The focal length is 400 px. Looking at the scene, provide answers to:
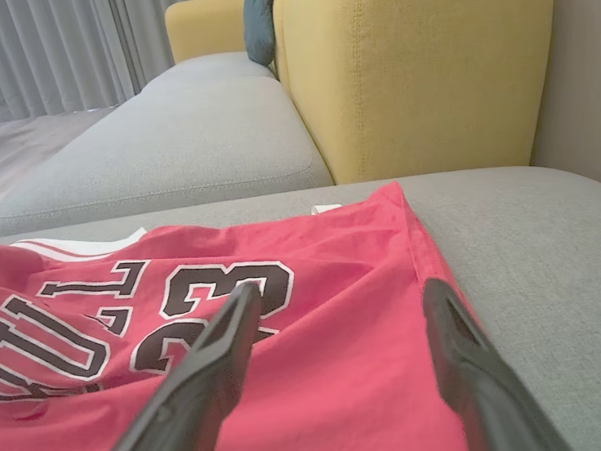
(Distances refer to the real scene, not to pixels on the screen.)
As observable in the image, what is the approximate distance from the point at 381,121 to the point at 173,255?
1.297ft

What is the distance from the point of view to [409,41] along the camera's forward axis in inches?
21.08

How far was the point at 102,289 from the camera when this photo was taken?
263 millimetres

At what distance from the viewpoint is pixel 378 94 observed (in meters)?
0.57

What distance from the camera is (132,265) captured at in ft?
0.90

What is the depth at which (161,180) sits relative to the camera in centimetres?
66.7

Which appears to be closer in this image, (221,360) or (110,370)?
(221,360)

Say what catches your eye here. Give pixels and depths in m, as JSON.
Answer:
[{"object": "yellow backrest", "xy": [417, 57], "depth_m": 0.544}]

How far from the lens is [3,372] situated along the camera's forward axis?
0.21 m

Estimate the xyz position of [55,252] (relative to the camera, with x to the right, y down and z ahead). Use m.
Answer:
(-0.178, 0.021, 0.307)

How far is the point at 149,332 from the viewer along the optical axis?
234mm

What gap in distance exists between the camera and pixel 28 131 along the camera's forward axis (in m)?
3.07

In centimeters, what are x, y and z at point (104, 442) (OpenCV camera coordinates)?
(-9.5, 10.6, 19.4)

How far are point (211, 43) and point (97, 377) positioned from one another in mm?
2795

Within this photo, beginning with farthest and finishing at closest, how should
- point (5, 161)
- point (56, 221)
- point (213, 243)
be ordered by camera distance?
1. point (5, 161)
2. point (56, 221)
3. point (213, 243)

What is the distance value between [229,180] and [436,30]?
36.7 centimetres

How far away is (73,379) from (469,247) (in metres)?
0.28

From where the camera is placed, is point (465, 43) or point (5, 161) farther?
point (5, 161)
